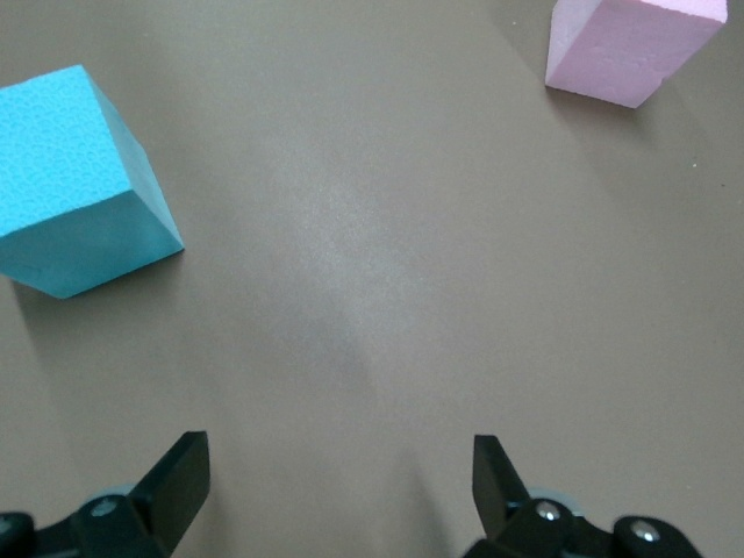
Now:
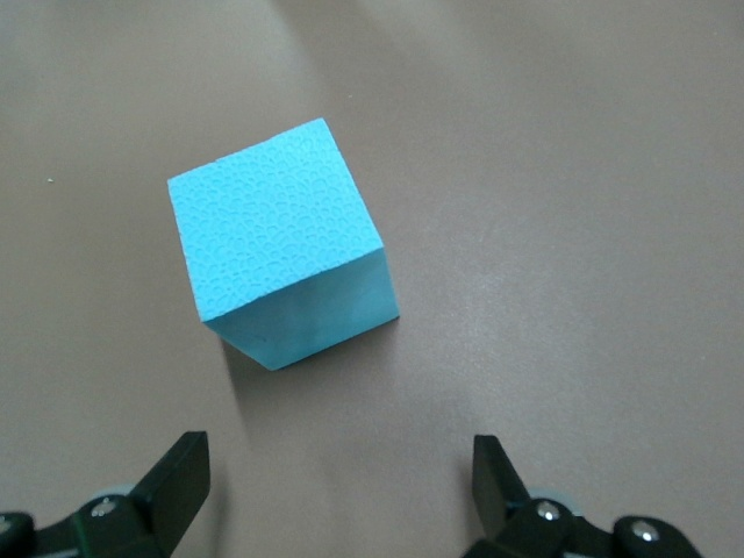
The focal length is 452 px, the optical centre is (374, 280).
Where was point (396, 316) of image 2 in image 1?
[181, 249]
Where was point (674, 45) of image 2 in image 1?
[443, 16]
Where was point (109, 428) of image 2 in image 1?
out of view
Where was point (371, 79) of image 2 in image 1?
[169, 19]
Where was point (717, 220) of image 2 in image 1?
[451, 170]
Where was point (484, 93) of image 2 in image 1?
[277, 44]
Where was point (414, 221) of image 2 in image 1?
[203, 163]
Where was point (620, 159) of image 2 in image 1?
[385, 115]
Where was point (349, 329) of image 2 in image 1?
[134, 261]
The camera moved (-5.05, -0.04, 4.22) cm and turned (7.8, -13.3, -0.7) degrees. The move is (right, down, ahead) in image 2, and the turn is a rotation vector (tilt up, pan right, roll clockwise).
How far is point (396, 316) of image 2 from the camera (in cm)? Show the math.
Match in image 1: (181, 249)
Lens distortion: small
Corrected for the turn = (181, 249) rotated by (-7.8, 13.3, 0.7) degrees = (296, 309)
Shift in x = 296 - 396 = -100 px
Pixels from centre = 296 - 374 = -78 px
Depth = (focal length * move right - pixels from centre * move ahead) / shift = (452 * (-5.05) - (-78) * 4.22) / (-100) = (-2282.6 - (-329.16)) / (-100) = -1953.44 / (-100) = 19.5 cm
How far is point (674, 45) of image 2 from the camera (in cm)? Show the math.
Match in image 1: (443, 16)
Lens distortion: small
Corrected for the turn = (443, 16) rotated by (-7.8, 13.3, 0.7) degrees = (551, 81)
Shift in x = 551 - 674 = -123 px
Pixels from centre = 551 - 374 = 177 px
Depth = (focal length * move right - pixels from centre * move ahead) / shift = (452 * (-5.05) - 177 * 4.22) / (-123) = (-2282.6 - 746.94) / (-123) = -3029.54 / (-123) = 24.6 cm
